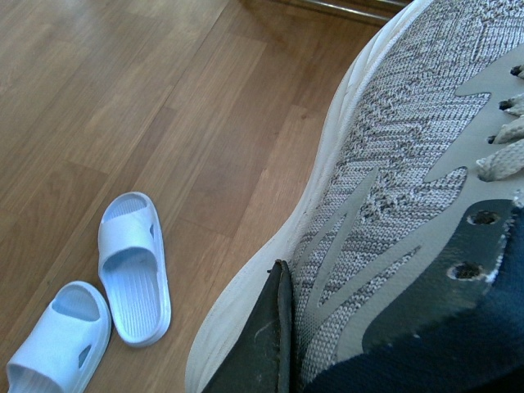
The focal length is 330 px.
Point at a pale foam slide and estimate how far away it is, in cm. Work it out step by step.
Location: (132, 265)
Endpoints: (123, 194), (141, 345)
Size in the image = √((141 - 123)² + (345 - 194)²) = 152 px
Physical size ≈ 24.7 cm
Depth = focal length · physical size / size in the image = 330 · 24.7 / 152 = 53.6 cm
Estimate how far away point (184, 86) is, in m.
0.683
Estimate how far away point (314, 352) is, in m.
0.068
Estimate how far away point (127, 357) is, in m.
0.471
